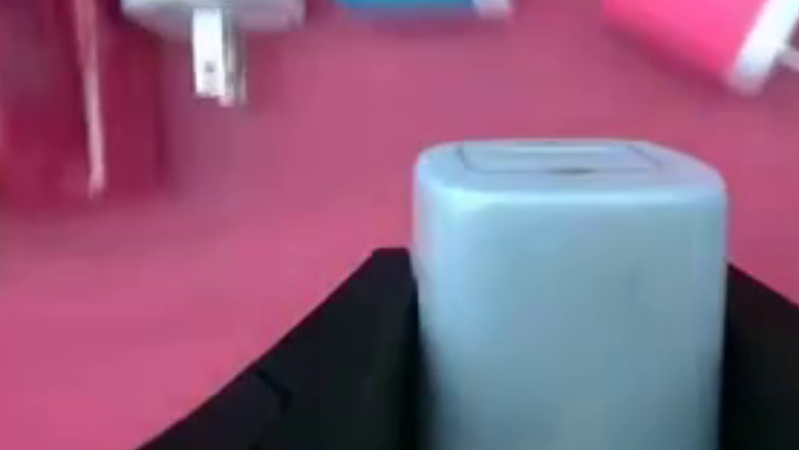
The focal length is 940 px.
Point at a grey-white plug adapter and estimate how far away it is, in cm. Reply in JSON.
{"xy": [569, 312], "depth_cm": 8.1}
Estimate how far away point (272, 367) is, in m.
0.08
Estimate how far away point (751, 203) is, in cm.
19.6
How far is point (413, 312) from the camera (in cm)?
8.9
